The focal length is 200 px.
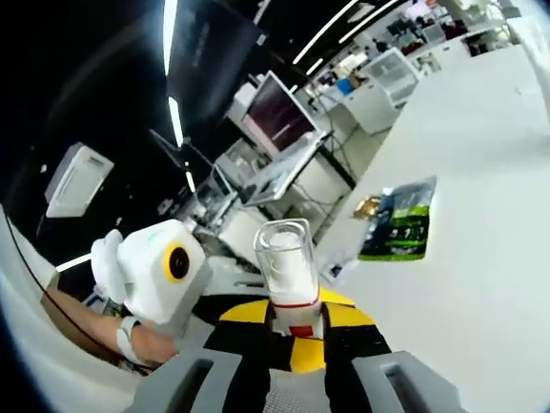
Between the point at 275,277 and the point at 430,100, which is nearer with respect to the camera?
the point at 275,277

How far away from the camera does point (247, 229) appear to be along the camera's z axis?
167.4cm

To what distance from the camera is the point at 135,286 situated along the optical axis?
9.9 cm

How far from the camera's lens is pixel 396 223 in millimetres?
269

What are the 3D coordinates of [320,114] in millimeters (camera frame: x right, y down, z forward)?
(755, -1590, 3177)

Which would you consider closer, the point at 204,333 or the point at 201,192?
the point at 204,333

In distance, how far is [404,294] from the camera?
180 mm

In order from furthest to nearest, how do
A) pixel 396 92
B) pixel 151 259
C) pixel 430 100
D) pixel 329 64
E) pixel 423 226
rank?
pixel 329 64 → pixel 396 92 → pixel 430 100 → pixel 423 226 → pixel 151 259

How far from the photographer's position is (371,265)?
257 millimetres

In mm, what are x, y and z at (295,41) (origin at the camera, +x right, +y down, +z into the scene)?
(336, -3742, 3436)

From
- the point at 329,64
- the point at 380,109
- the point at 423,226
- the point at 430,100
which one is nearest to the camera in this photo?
the point at 423,226

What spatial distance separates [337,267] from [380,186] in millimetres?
196

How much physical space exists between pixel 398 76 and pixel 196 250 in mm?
2011

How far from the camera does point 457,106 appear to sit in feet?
1.012

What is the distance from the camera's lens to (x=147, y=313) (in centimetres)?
10.0

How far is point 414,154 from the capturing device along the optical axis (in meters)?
0.350

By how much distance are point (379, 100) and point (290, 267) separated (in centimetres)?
261.7

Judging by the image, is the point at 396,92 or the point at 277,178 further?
the point at 396,92

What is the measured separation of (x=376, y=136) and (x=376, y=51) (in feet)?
9.617

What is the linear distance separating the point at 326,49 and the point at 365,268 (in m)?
5.572

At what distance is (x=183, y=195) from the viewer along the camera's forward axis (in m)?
4.622

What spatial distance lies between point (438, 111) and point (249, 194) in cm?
67.2

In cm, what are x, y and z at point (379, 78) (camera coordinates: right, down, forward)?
(92.0, -119.5, 140.1)
